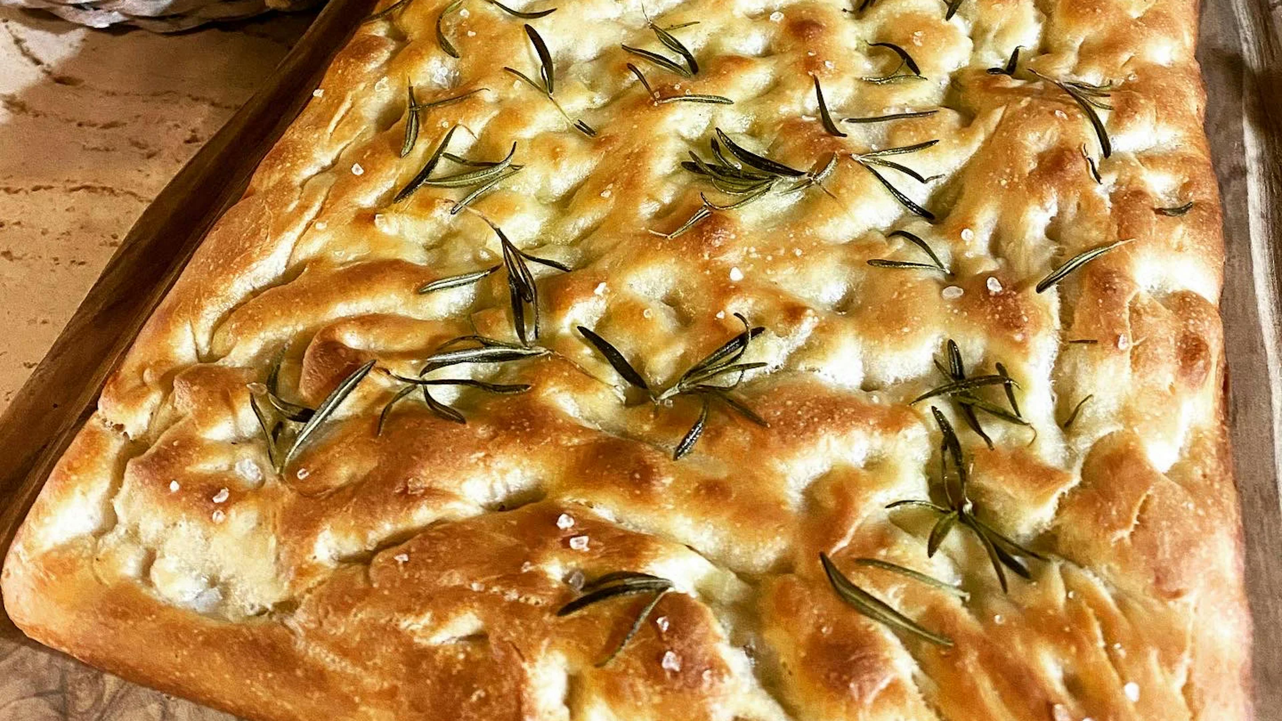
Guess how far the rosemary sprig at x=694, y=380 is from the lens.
Roughly 13.1 inches
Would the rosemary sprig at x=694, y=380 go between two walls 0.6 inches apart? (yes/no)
No
